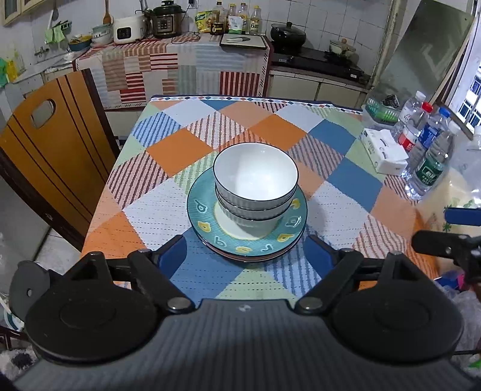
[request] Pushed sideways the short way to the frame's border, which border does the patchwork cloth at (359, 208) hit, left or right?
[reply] right
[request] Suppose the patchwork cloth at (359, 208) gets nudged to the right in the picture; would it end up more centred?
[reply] no
